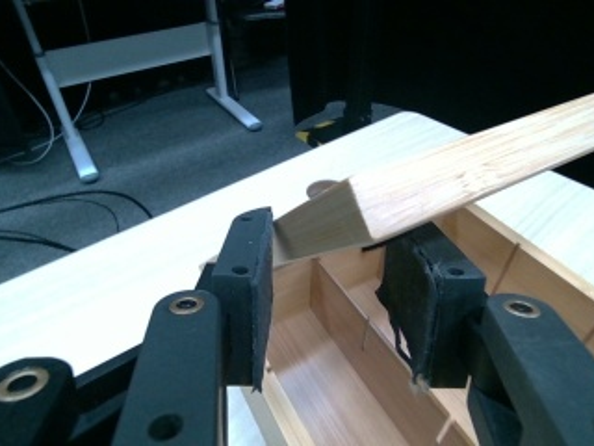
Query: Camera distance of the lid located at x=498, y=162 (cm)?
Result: 9 cm
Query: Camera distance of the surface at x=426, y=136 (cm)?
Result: 58 cm
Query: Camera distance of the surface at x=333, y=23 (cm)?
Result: 151 cm
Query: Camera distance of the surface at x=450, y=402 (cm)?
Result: 28 cm
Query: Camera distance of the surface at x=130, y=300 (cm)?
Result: 36 cm
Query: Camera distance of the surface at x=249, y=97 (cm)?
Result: 235 cm
